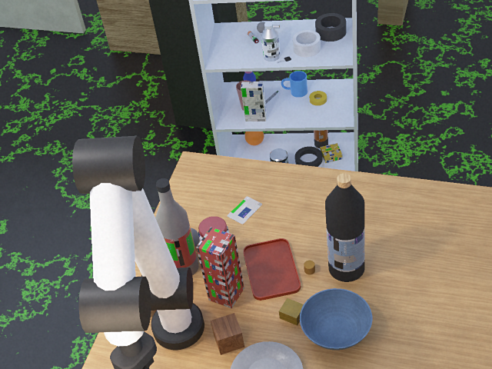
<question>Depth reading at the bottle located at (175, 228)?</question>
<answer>Approximately 1.89 metres</answer>
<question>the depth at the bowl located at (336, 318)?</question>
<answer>Approximately 1.89 metres</answer>
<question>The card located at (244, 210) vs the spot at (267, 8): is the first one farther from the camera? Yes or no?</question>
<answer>No</answer>
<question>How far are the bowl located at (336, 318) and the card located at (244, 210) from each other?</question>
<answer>Approximately 0.42 metres</answer>
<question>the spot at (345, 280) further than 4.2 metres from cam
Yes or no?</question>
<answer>No</answer>
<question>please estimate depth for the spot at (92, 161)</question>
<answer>Approximately 1.33 metres</answer>
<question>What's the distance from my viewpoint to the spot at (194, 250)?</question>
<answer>Approximately 1.99 metres</answer>
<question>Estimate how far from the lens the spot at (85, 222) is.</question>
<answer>Approximately 3.35 metres</answer>
